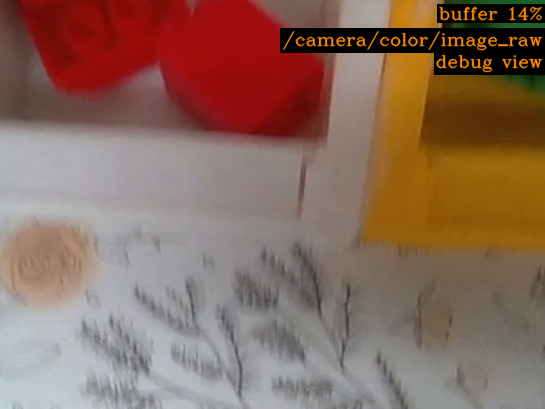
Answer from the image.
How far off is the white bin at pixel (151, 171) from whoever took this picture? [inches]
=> 7.2 in
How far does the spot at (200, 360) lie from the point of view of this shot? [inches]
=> 8.2 in
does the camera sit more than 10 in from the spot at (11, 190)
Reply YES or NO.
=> NO
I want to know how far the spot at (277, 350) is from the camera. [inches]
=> 8.3 in
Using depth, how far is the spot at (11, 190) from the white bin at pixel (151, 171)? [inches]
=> 1.6 in
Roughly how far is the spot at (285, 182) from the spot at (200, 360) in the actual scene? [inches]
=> 2.5 in
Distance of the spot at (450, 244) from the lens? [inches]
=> 7.5 in
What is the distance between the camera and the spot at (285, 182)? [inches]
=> 7.2 in
